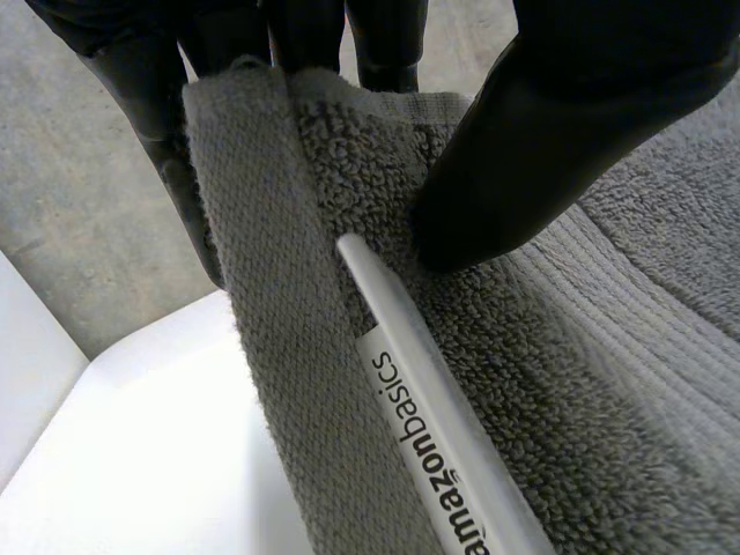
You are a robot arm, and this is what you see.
real distance the point at [239, 504] to the point at [125, 433] = 157 mm.
real distance the point at [104, 470] to the point at [73, 80] = 382 mm.
real distance the point at [68, 422] to the point at [74, 377] = 100 mm.
nearer to lens (the point at [239, 504] / the point at [111, 427]) = The point at [239, 504].
closest to lens, the point at [73, 80] or the point at [125, 433] = The point at [125, 433].
more distant: the point at [68, 422] or the point at [74, 377] = The point at [74, 377].
depth reading for the point at [104, 470] = 295 mm.
